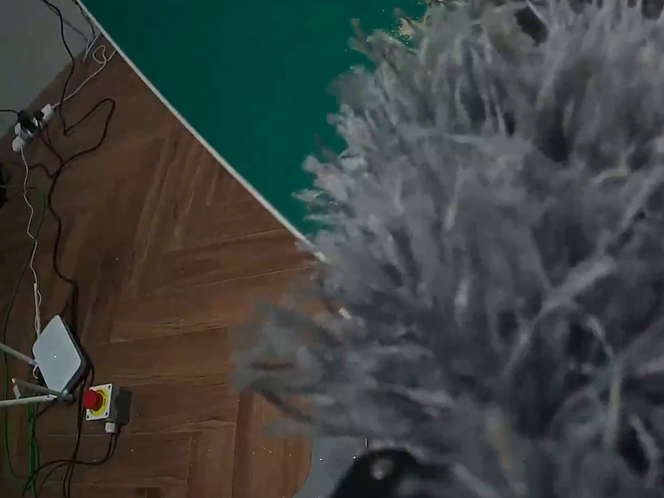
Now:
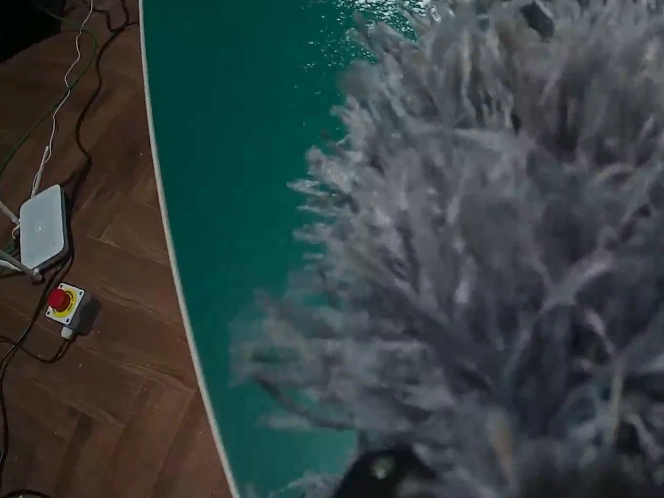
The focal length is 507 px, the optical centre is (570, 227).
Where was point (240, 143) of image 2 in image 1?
[143, 3]
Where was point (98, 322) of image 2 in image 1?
[134, 407]
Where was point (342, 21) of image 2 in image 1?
out of view
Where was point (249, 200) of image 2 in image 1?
[151, 16]
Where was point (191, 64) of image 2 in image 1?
out of view
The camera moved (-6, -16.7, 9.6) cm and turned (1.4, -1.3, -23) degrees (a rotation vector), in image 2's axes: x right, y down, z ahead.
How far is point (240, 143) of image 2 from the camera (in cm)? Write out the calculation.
Same point in image 1: (143, 3)
Lens distortion: too large to triangulate
Depth ≈ 14.2 cm
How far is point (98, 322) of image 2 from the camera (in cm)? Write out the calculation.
Same point in image 1: (134, 407)
Lens distortion: too large to triangulate
Depth ≈ 84.2 cm
